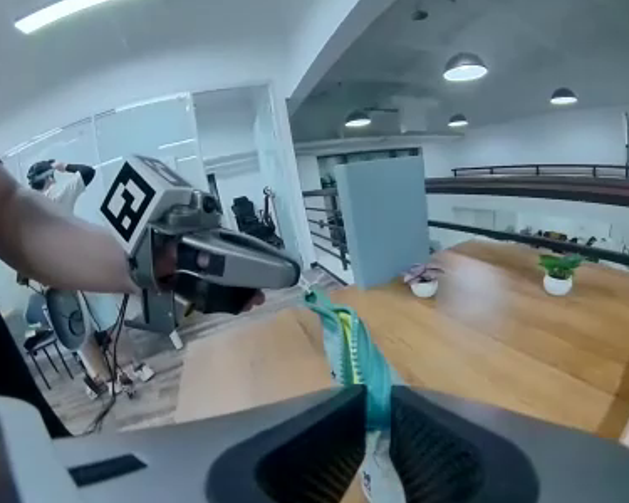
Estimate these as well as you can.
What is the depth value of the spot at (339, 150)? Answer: about 17.7 ft
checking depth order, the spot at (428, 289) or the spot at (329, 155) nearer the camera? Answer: the spot at (428, 289)
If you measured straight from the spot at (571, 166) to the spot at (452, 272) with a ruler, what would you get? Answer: about 19.4 ft
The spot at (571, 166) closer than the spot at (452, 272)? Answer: no
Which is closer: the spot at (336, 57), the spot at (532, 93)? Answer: the spot at (336, 57)
